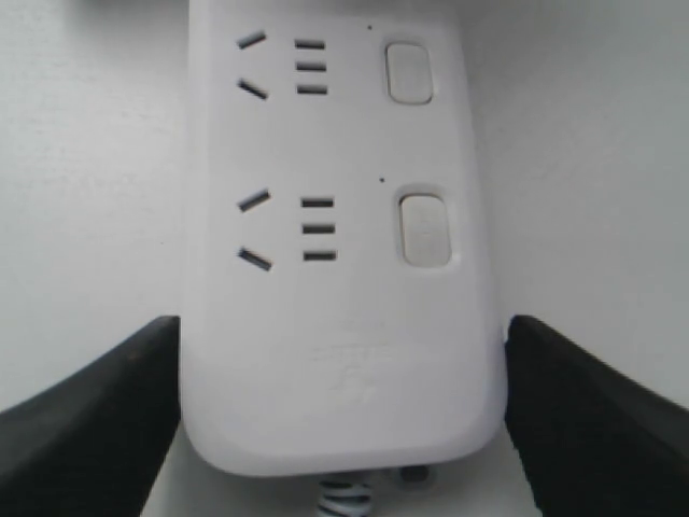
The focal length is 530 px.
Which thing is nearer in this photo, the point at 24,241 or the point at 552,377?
the point at 552,377

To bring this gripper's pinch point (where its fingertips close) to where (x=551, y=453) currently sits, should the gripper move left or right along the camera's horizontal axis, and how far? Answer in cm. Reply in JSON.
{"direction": "right", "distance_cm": 3.7}

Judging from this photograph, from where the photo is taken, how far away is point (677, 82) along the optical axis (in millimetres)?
183

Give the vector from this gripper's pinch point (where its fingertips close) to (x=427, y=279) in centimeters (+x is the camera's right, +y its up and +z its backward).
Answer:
(1.8, 2.2, -0.1)

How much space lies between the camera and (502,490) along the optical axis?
137 millimetres

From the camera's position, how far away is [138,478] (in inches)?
3.86

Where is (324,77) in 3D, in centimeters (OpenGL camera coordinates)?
(-0.5, 4.0, -13.4)

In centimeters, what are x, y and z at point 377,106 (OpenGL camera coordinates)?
(0.9, 3.2, -13.3)

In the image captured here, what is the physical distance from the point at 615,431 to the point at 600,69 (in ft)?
0.457

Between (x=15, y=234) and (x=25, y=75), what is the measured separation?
46 mm

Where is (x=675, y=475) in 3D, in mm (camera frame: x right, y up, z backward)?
(41, -30, -66)

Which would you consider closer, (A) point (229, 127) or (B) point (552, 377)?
(B) point (552, 377)

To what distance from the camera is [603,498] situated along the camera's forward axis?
3.25 inches

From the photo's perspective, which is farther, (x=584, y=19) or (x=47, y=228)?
(x=584, y=19)

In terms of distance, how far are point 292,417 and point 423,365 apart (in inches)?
1.17

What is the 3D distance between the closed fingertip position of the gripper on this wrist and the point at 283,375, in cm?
1.7

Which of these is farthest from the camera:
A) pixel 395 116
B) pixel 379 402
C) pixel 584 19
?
pixel 584 19

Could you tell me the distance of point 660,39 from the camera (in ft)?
0.616

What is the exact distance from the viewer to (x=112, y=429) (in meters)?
0.087

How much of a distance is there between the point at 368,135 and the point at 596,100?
0.092 metres

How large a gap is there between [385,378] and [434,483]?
1.66 inches

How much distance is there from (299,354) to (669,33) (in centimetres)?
17.5

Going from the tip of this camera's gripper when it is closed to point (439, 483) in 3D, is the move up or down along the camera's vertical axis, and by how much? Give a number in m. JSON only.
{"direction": "down", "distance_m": 0.031}

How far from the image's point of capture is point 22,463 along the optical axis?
0.062 metres

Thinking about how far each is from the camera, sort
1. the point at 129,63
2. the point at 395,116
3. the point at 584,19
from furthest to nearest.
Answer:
the point at 584,19 → the point at 129,63 → the point at 395,116

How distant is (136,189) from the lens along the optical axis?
0.145 m

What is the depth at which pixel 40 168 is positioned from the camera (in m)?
0.143
